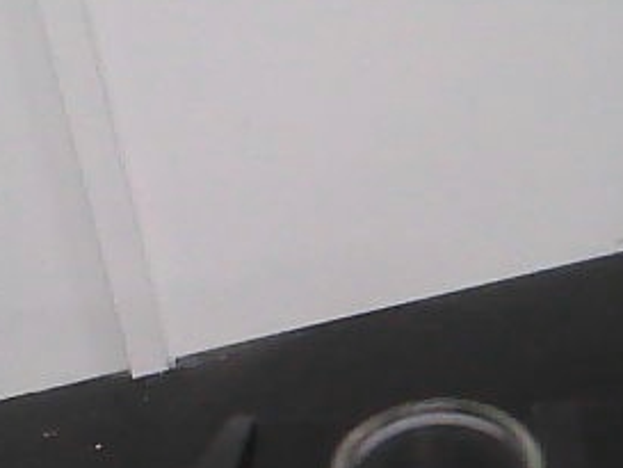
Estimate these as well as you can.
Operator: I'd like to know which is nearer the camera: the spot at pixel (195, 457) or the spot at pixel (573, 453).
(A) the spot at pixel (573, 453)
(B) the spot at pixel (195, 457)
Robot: (A) the spot at pixel (573, 453)
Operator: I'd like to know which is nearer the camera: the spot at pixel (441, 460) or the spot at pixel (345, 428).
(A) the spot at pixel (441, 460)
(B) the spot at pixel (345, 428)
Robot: (A) the spot at pixel (441, 460)
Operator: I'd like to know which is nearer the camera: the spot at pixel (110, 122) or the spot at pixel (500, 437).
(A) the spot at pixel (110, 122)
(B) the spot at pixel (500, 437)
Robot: (B) the spot at pixel (500, 437)
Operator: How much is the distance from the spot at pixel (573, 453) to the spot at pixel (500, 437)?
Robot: 1.7 cm
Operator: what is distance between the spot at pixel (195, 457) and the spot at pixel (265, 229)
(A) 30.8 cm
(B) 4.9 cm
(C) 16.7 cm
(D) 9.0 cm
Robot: (C) 16.7 cm
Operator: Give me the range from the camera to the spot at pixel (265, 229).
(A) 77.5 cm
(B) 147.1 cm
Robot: (A) 77.5 cm
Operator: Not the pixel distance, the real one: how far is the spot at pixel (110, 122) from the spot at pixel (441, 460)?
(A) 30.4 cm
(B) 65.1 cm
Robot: (B) 65.1 cm
